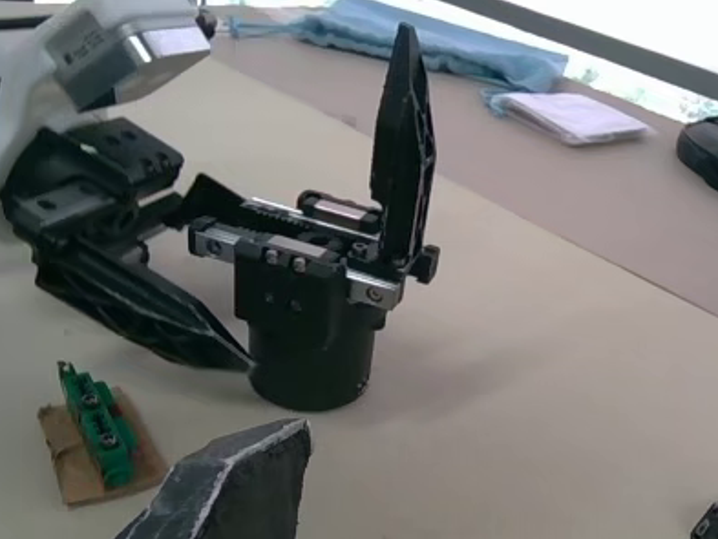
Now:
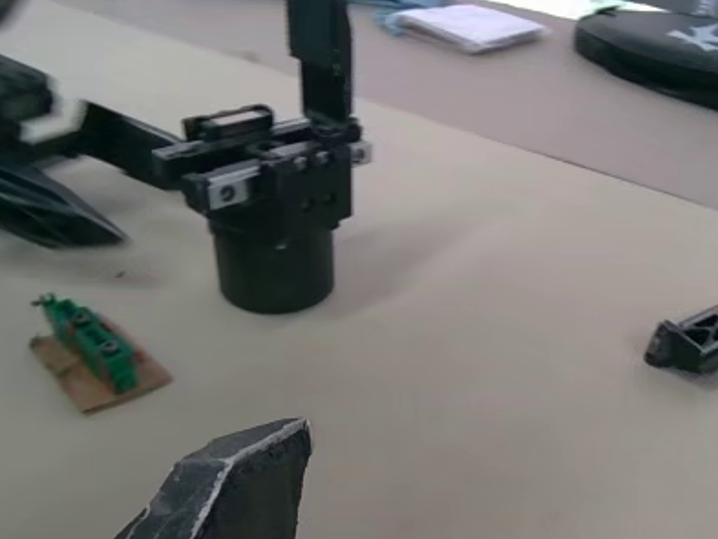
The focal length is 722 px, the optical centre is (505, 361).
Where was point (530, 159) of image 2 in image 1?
[608, 272]
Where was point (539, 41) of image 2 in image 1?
[642, 141]
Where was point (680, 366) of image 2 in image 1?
out of view
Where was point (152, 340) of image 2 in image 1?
[164, 430]
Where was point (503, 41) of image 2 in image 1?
[604, 137]
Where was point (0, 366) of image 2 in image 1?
[2, 435]
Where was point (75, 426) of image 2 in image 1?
[57, 517]
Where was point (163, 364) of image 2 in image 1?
[165, 459]
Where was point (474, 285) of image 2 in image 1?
[518, 416]
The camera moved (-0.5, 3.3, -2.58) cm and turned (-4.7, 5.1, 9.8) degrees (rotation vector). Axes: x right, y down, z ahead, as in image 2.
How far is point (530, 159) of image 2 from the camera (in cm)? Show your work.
Same point in image 1: (608, 272)
Lens distortion: small
Without the rotation = (608, 272) rotated by (4.7, -5.1, -9.8) degrees = (523, 201)
Disparity in y = 201 - 159 = 42 px
Pixels from centre = 201 - 361 = -160 px
Depth = (focal length · move down - pixels from centre · move ahead) / disparity = (722 · 3.3 - (-160) · (-2.58)) / 42 = (2382.6 - 412.8) / 42 = 1969.8 / 42 = 46.9 cm
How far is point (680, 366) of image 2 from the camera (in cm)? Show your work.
Same point in image 1: out of view, so can't triangulate
Estimated depth ≈ 28.7 cm
